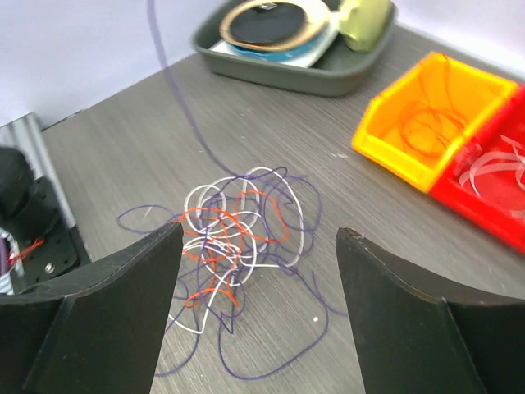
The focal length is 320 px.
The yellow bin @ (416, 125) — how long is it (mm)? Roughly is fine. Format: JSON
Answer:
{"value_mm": 184}
